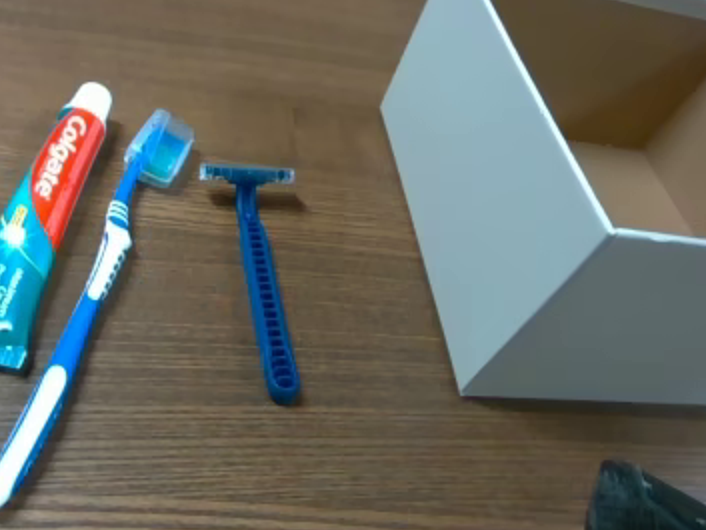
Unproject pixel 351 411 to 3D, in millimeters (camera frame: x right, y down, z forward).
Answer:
(-1, 56, 249)

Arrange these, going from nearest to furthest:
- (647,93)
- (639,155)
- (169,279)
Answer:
1. (169,279)
2. (647,93)
3. (639,155)

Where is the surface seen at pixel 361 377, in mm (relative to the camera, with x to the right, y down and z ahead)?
(2, 45, 261)

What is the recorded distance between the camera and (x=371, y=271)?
0.978ft

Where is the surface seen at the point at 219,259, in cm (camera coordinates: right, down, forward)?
(-5.8, -0.3, 27.4)

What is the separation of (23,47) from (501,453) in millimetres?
302

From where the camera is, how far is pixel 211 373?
24.0 centimetres

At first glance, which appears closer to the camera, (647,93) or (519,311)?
(519,311)

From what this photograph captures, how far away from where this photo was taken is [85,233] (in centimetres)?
25.9

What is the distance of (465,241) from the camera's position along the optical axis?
0.276 m

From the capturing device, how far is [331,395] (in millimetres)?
251

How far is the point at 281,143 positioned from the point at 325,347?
0.403ft

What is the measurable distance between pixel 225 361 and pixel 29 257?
82mm

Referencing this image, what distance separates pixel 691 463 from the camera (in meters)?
0.289

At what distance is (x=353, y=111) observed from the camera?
372 millimetres

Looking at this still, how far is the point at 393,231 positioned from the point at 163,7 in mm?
203

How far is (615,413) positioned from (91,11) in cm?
34.2

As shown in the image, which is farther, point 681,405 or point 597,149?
point 597,149

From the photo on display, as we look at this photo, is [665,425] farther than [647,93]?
No

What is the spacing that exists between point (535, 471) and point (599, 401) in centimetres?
5.4

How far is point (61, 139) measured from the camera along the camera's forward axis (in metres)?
0.260

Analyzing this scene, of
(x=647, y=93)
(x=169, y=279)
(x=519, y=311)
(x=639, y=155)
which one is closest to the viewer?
(x=519, y=311)

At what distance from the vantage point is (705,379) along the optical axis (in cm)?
29.3
